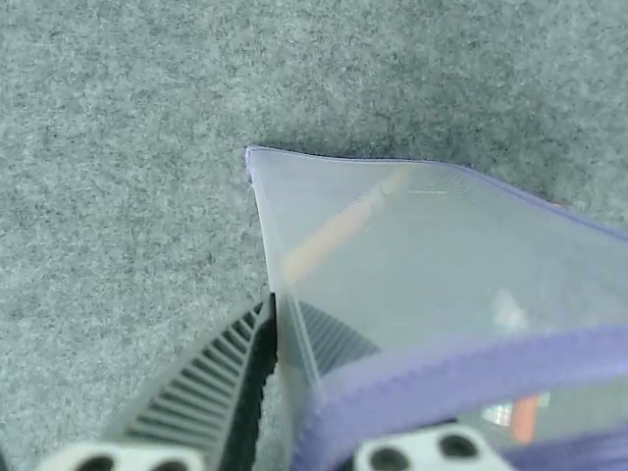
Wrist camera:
**Question:** What's the distance to the surface at x=389, y=43 from the camera position?
a) 27 cm
b) 42 cm
c) 18 cm
d) 11 cm
**Answer:** a) 27 cm

**Question:** how far away is the surface at x=209, y=391 from the camera in this shot
a) 9 cm
b) 19 cm
**Answer:** a) 9 cm

**Question:** What's the z-distance of the surface at x=148, y=363 from the camera?
a) 7 cm
b) 27 cm
c) 53 cm
d) 14 cm
**Answer:** b) 27 cm

**Question:** From where this photo was taken, how far away is the surface at x=36, y=96?
a) 74 cm
b) 126 cm
c) 26 cm
d) 44 cm
**Answer:** c) 26 cm

**Question:** how far away is the surface at x=36, y=96 from the surface at x=389, y=43
a) 21 cm
b) 5 cm
c) 11 cm
d) 42 cm
**Answer:** a) 21 cm

**Question:** How far back from the lens is the surface at x=251, y=296?
a) 14 cm
b) 53 cm
c) 27 cm
d) 7 cm
**Answer:** c) 27 cm

